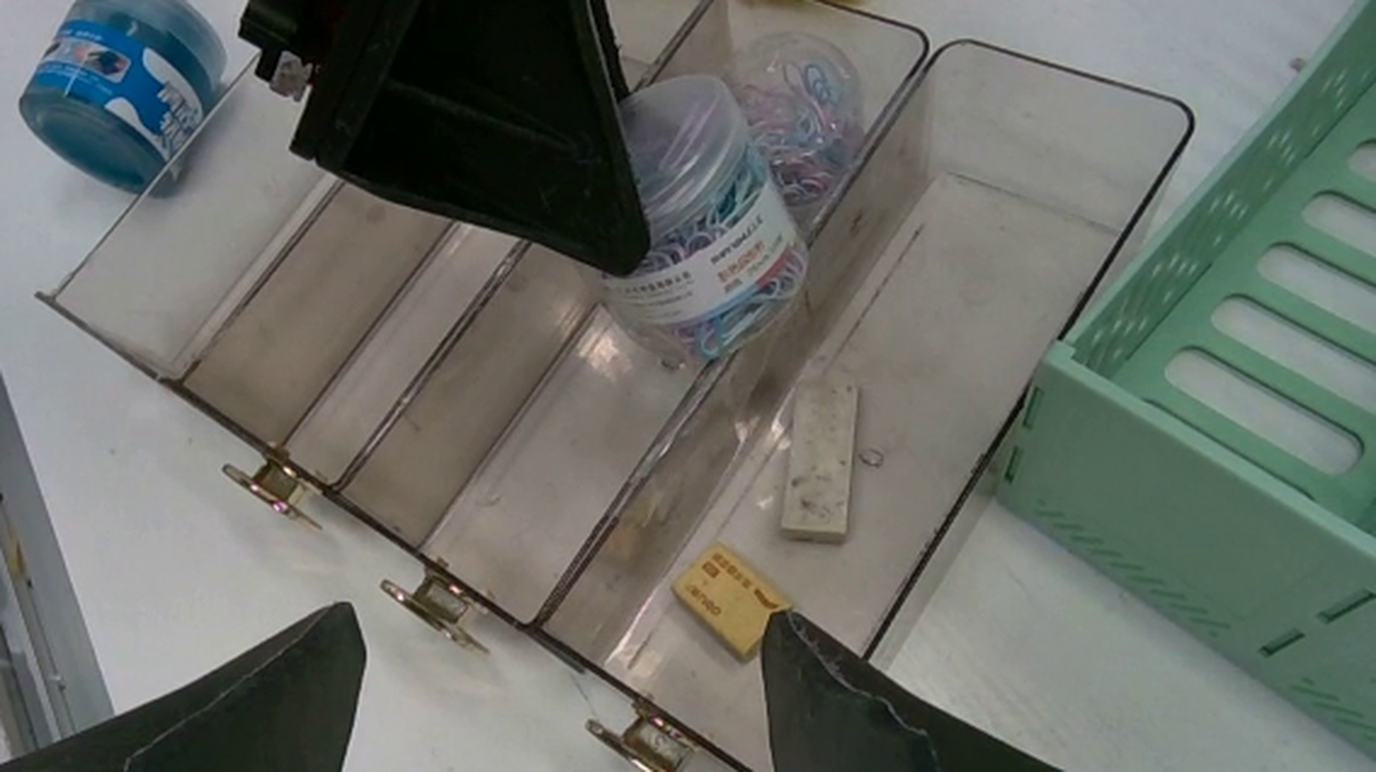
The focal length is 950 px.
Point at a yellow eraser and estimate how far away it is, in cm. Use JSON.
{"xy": [731, 595], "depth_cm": 29.6}
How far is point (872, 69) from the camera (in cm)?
31.2
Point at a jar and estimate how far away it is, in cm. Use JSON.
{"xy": [707, 209], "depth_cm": 23.9}
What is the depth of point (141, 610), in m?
0.37
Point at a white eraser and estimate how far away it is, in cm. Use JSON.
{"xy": [821, 457], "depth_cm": 30.5}
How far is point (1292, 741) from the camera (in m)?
0.26
